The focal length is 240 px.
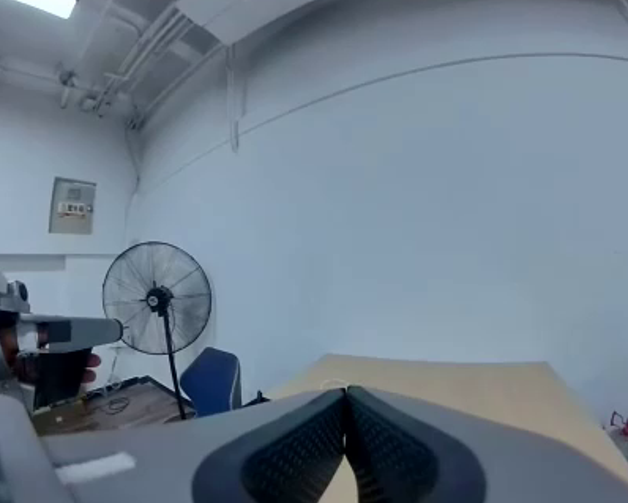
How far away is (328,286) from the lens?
1175 millimetres

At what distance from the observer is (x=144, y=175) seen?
8.194ft

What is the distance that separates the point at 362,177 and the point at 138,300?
1.76 metres

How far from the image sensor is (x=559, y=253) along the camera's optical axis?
0.65m

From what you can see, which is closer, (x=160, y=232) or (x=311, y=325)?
(x=311, y=325)

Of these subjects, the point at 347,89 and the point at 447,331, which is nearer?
the point at 447,331

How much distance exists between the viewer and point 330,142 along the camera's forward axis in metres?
1.23

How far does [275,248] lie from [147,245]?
0.99m

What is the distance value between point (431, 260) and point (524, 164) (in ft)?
1.92

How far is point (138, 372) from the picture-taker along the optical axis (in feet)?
7.93

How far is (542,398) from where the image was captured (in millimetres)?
440

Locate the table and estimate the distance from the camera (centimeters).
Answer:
(478, 388), 59.5 centimeters

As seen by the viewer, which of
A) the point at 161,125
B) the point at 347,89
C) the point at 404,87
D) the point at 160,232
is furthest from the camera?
the point at 161,125

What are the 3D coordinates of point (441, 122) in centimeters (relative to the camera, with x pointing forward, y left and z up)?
(93.7, -56.3, 61.0)

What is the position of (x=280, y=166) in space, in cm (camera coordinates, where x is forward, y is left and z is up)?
(139.9, 20.6, 50.6)

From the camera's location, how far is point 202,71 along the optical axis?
206.3 cm

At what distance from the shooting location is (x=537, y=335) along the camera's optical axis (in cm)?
67.1

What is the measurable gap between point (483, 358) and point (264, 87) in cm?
209.3
